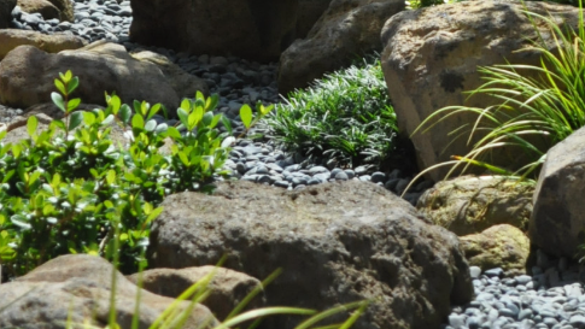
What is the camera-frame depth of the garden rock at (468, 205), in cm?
489.8
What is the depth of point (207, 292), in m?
3.730
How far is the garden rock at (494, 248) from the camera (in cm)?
464.5
